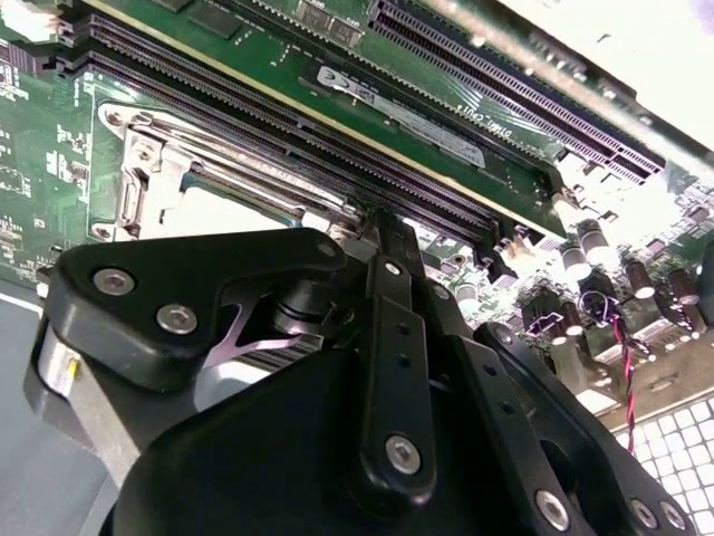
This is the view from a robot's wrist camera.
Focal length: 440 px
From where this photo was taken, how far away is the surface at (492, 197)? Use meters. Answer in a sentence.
The range from the camera to the surface at (492, 197) is 0.109 meters.
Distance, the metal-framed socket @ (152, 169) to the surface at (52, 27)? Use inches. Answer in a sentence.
Measured in 3D, the distance from the metal-framed socket @ (152, 169) to the surface at (52, 27) is 1.9 inches.
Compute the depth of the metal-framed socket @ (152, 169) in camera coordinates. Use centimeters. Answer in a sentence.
The metal-framed socket @ (152, 169) sits 14.6 centimeters from the camera.
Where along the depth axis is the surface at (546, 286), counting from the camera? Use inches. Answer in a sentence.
The surface at (546, 286) appears at a camera distance of 6.8 inches.
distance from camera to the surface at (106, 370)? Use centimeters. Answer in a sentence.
The distance from the camera to the surface at (106, 370) is 7.2 centimeters.
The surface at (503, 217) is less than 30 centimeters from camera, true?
Yep
